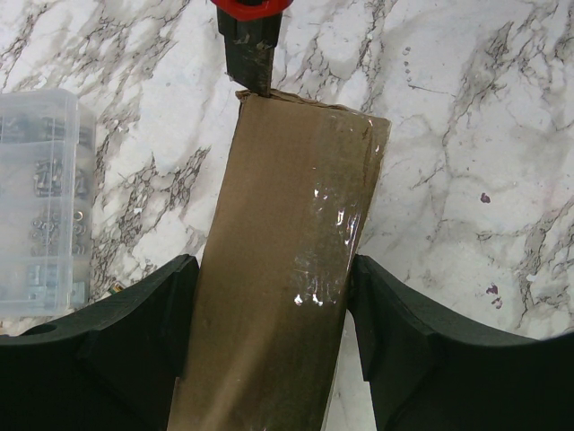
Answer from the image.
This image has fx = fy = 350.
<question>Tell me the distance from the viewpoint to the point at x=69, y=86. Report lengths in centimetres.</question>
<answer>The depth is 36.4 cm.</answer>
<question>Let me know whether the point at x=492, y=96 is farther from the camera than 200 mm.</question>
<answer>yes</answer>
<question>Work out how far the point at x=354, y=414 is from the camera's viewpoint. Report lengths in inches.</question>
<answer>The camera is 11.6 in from the point at x=354, y=414.</answer>
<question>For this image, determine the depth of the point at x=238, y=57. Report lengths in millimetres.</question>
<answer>About 131 mm.</answer>
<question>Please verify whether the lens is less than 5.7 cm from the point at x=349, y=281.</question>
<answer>no</answer>
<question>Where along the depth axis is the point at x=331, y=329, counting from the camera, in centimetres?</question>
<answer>Somewhere near 13.0 cm.</answer>
